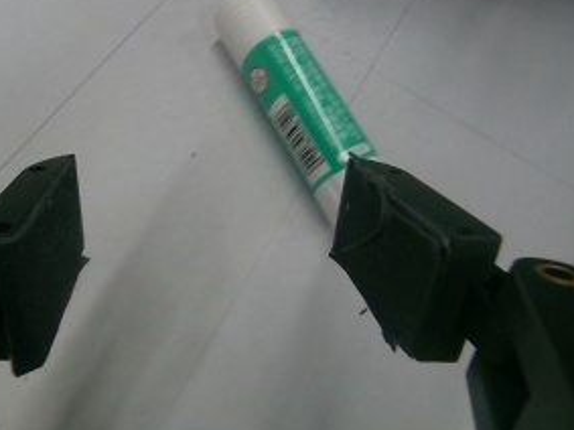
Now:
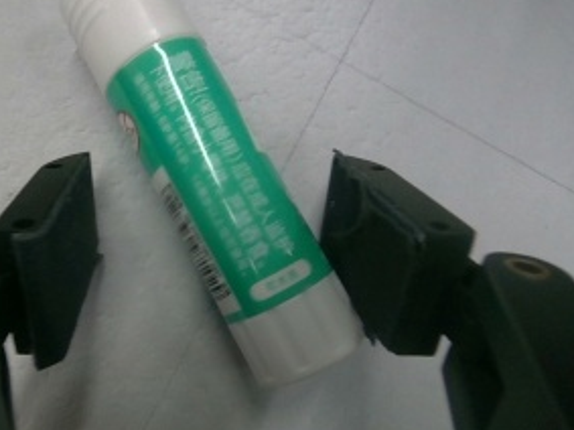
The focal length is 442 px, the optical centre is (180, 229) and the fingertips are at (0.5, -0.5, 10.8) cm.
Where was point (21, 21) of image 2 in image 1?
[178, 27]
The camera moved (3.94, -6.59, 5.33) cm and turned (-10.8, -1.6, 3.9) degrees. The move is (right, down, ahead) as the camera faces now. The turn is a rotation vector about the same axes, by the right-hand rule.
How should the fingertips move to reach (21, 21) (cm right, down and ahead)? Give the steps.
Same point in image 1: (178, 27)
Lens distortion: small
Without the rotation = (178, 27) rotated by (10.8, 1.6, -3.9) degrees = (172, -84)
Disparity in x = 172 − 21 = 151 px
Pixels from centre = 172 − 180 = -8 px
Depth = (focal length × move right − pixels from centre × move ahead) / disparity = (442 × 3.94 − (-8) × 5.33) / 151 = (1741.48 − (-42.64)) / 151 = 1784.12 / 151 = 11.8 cm
Right of the camera = (x − centre x) × depth / focal length = (21 − 180) × 11.8 / 442 = -4.2 cm
Down from the camera = (y − centre y) × depth / focal length = (21 − 229) × 11.8 / 442 = -5.6 cm
Offset = (right, down, depth) − fingertips = (-4.2, -5.6, 11.8) − (0.5, -0.5, 10.8) = (-4.7, -5.1, 1.0) cm
Would the fingertips close on that exact spot? no
